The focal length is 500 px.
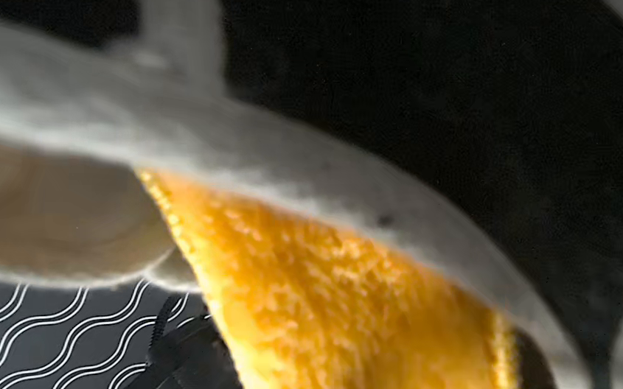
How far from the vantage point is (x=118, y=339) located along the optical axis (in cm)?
69.3

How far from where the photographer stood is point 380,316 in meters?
0.087

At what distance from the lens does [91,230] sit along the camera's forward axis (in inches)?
4.10

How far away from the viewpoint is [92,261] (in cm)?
10.3

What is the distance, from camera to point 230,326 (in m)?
0.096

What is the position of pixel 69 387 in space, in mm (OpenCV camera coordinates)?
(-259, 202, 682)

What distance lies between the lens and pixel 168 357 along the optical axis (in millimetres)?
410

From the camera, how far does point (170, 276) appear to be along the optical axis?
10.8 cm

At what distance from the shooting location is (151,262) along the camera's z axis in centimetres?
10.6

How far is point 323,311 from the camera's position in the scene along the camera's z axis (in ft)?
0.295
